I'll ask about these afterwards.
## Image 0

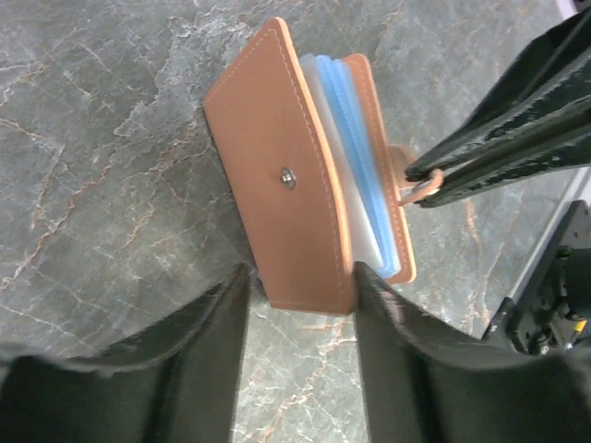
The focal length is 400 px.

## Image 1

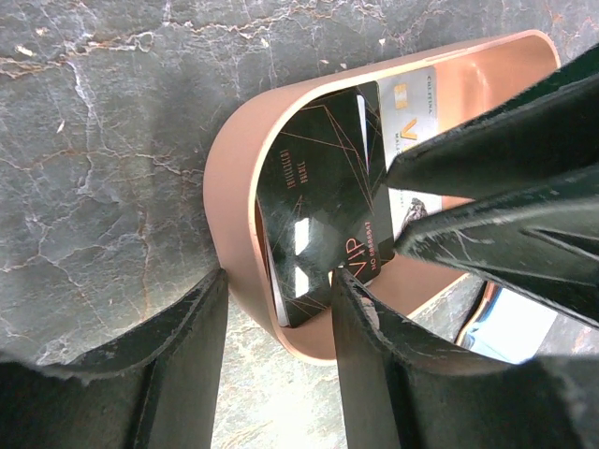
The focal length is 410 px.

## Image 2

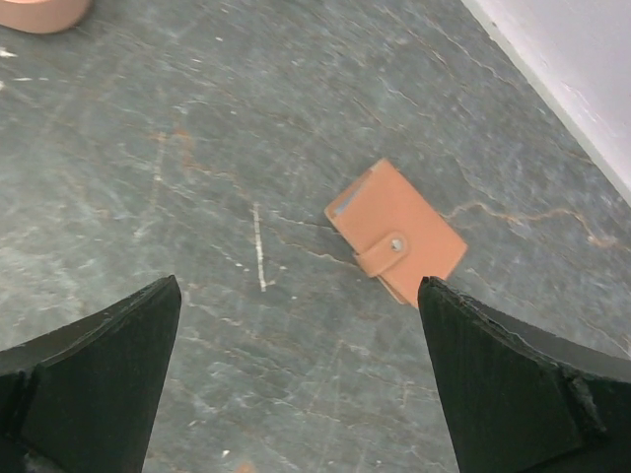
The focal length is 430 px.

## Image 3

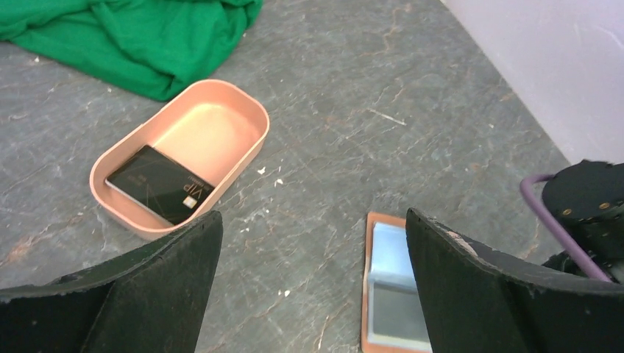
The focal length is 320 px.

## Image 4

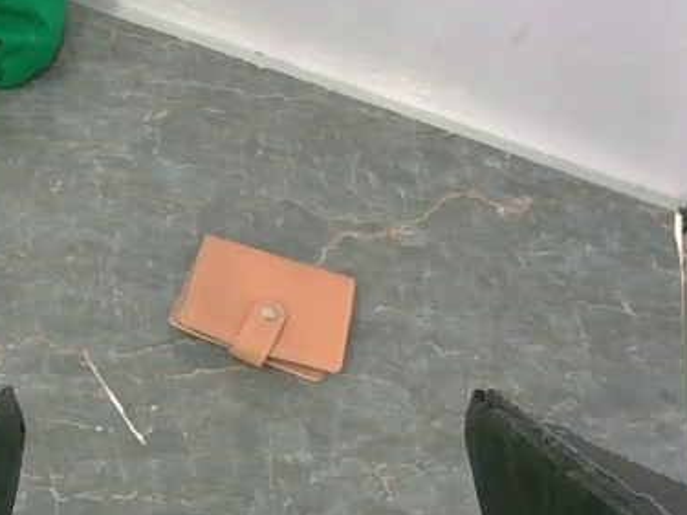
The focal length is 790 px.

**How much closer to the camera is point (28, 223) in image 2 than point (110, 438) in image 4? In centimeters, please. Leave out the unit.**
15.3

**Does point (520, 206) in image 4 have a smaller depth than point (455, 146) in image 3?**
no

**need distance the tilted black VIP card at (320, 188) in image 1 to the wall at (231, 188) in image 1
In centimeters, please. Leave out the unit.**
4.8

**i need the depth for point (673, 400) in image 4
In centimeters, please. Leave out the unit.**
57.4

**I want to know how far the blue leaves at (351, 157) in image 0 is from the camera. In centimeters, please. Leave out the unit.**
15.9

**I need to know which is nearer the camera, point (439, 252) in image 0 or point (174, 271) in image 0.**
point (174, 271) in image 0

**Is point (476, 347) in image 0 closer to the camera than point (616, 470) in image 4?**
yes

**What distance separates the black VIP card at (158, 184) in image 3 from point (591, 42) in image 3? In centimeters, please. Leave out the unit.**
75.7

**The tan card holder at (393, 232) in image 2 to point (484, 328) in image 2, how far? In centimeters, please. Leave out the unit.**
24.6

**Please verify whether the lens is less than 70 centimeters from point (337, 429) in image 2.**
yes

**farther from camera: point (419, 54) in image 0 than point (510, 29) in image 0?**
no

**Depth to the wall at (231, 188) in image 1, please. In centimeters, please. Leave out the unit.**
12.0

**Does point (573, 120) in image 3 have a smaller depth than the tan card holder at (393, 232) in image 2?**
no

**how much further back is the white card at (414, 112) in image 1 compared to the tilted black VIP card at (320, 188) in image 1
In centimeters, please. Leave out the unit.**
3.4

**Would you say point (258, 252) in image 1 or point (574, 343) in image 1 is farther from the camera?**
point (574, 343) in image 1

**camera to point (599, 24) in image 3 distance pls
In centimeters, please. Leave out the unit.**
56.5

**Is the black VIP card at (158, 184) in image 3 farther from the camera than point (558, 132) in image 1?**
yes

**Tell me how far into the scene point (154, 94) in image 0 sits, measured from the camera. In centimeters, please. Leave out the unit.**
18.5

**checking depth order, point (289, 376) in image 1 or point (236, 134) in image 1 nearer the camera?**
point (236, 134) in image 1

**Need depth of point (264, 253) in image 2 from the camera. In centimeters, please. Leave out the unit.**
33.4

